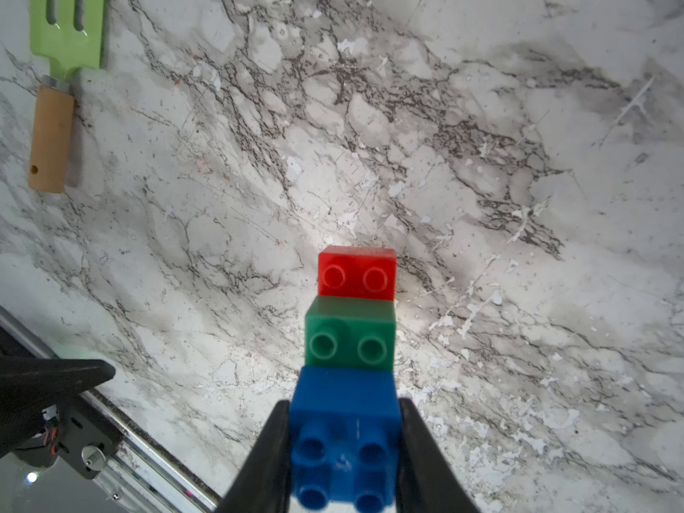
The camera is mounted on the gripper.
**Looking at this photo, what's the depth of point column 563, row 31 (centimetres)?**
18.5 cm

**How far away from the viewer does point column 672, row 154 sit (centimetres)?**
18.8 cm

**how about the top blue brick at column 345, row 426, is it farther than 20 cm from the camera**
no

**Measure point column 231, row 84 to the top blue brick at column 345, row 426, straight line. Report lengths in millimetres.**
239 mm

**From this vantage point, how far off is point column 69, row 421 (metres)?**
0.298 m

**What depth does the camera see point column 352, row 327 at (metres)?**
0.091 m

